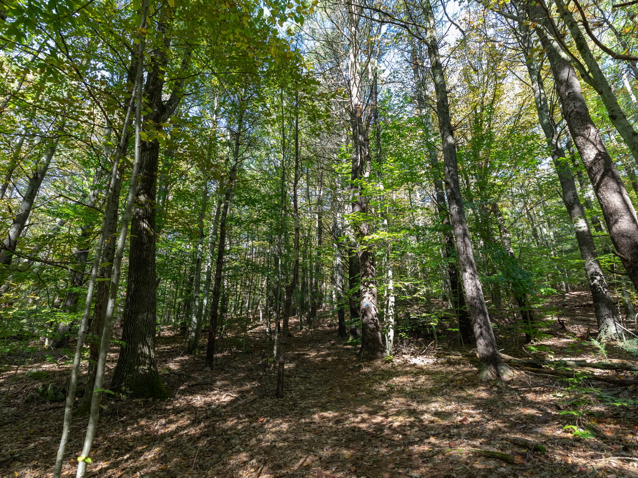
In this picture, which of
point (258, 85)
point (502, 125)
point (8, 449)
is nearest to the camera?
point (8, 449)

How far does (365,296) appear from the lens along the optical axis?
27.5 ft

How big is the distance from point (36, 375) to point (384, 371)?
723 cm

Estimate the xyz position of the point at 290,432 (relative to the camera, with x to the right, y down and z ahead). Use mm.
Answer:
(-464, 3190, 4644)

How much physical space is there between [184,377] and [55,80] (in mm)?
6837

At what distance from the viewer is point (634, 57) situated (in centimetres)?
213

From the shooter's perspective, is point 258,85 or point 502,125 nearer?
point 258,85

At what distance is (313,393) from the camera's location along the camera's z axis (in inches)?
259

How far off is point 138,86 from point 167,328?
68.6 feet

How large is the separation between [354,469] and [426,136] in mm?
9616

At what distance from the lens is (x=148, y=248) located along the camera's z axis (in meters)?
6.19

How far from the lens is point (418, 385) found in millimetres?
6282

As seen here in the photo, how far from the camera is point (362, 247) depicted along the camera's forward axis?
8.04 metres

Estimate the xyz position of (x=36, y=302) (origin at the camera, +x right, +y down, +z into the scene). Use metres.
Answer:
(-7.51, 1.70, 7.44)

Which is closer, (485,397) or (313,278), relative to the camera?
(485,397)

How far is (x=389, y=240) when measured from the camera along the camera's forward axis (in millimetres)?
8141

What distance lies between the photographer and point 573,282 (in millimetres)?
9046

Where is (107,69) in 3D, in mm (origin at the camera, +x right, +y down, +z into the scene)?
(-5106, -4098, 6783)

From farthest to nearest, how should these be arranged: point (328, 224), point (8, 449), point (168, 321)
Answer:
point (168, 321) → point (328, 224) → point (8, 449)

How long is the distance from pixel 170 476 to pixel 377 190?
7.28 m

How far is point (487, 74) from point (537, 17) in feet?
17.6

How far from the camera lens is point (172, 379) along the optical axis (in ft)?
23.4
